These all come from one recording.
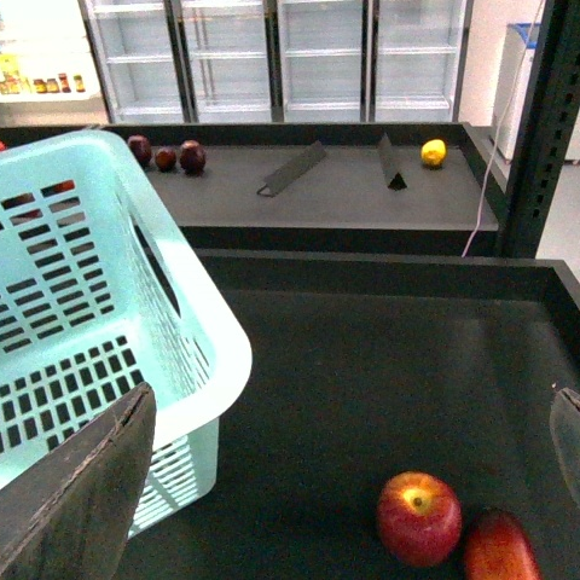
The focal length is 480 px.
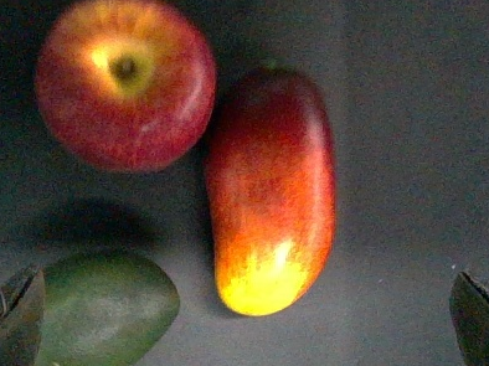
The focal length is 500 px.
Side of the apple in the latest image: left.
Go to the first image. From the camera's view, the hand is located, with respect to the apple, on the left.
